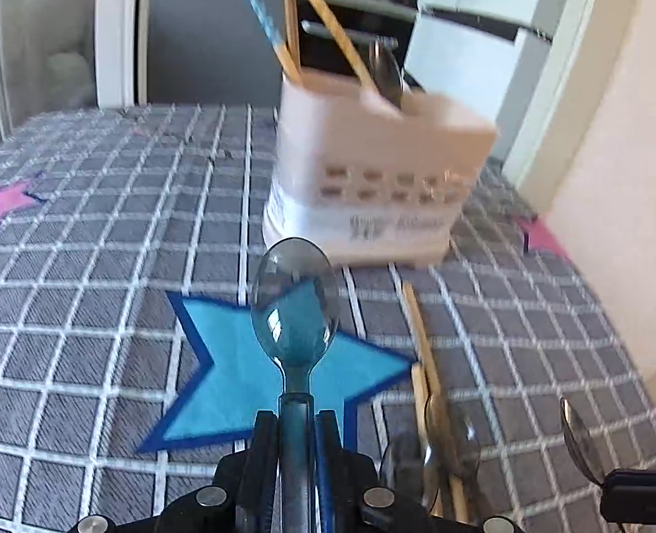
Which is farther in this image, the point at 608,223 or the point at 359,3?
the point at 359,3

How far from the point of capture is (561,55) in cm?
43.2

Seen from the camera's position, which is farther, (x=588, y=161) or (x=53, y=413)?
(x=588, y=161)

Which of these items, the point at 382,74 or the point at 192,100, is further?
the point at 192,100

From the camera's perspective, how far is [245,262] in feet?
0.92

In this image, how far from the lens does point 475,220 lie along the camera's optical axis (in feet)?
1.35

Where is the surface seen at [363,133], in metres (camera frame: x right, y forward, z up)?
(0.022, 0.219, 0.079)

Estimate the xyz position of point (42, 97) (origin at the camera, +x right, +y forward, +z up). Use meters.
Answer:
(-0.541, 0.551, 0.362)

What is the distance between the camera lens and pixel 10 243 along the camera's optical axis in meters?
0.25

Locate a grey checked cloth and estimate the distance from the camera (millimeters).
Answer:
[44, 303], 211 millimeters

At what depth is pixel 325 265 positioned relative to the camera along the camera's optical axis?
0.15m

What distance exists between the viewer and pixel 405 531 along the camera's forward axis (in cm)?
6.1

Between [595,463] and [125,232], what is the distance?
347mm

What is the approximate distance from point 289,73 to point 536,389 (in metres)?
0.28

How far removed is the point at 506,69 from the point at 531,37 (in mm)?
87

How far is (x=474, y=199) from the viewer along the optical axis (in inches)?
17.91

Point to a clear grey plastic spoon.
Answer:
(296, 305)

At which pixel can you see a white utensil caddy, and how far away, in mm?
[374, 177], 246 mm

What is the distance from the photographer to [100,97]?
0.51 metres

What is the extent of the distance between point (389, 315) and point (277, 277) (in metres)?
0.15
